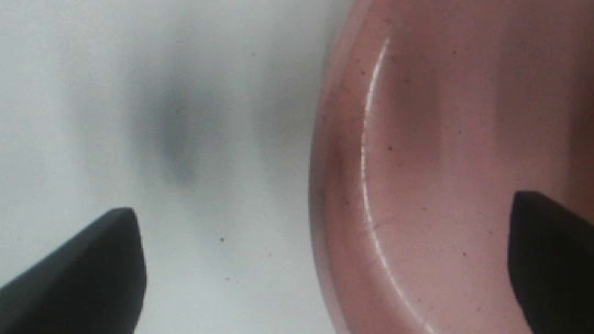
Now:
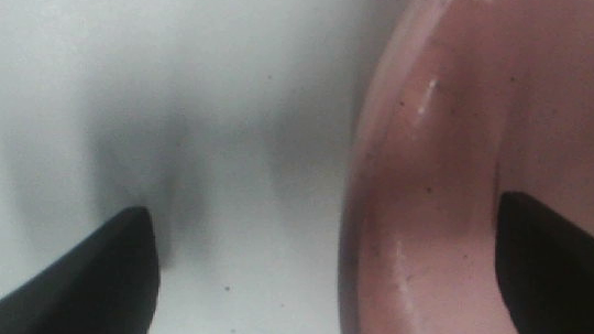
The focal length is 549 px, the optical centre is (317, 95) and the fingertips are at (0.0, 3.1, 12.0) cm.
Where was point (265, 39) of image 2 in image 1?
[248, 23]
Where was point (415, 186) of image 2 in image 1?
[376, 145]
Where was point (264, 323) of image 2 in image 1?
[254, 270]
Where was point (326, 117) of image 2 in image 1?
[300, 88]
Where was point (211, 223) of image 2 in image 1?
[207, 181]
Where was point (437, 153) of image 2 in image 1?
[392, 116]
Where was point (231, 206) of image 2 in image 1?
[223, 167]
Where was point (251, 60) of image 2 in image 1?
[237, 41]
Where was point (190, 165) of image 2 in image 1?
[189, 131]
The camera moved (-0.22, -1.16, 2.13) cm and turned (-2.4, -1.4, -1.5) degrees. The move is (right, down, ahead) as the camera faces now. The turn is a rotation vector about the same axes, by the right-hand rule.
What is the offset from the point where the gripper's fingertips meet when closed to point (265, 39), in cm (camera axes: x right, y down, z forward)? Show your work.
Match in image 1: (248, 23)
Lens distortion: small
Corrected for the turn = (248, 23) rotated by (2.4, 1.4, 1.5) degrees = (263, -2)
Parallax in y = -2 - 39 = -41 px
Pixels from centre = -2 - 95 = -97 px
Depth = (focal length · move down - pixels from centre · move ahead) / parallax = (549 · (-1.16) - (-97) · 2.13) / (-41) = (-636.84 - (-206.61)) / (-41) = -430.23 / (-41) = 10.5 cm
Right of the camera = (x - centre x) · depth / focal length = (265 - 317) · 10.5 / 549 = -1.0 cm
Down from the camera = (y - centre y) · depth / focal length = (39 - 95) · 10.5 / 549 = -1.1 cm
From the fingertips = (right, down, depth) - fingertips = (-1.0, -1.1, 10.5) - (0.0, 3.1, 12.0) = (-1.0, -4.2, -1.5) cm
Between the fingers? no
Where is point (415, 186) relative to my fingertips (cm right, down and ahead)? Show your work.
Match in image 1: (376, 145)
Lens distortion: small
Corrected for the turn = (376, 145) rotated by (2.4, 1.4, 1.5) degrees = (388, 124)
Parallax in y = 124 - 186 = -62 px
Pixels from centre = 124 - 95 = 29 px
Depth = (focal length · move down - pixels from centre · move ahead) / parallax = (549 · (-1.16) - 29 · 2.13) / (-62) = (-636.84 - 61.77) / (-62) = -698.61 / (-62) = 11.3 cm
Right of the camera = (x - centre x) · depth / focal length = (415 - 317) · 11.3 / 549 = 2.0 cm
Down from the camera = (y - centre y) · depth / focal length = (186 - 95) · 11.3 / 549 = 1.9 cm
From the fingertips = (right, down, depth) - fingertips = (2.0, 1.9, 11.3) - (0.0, 3.1, 12.0) = (2.0, -1.2, -0.7) cm
Between the fingers? maybe
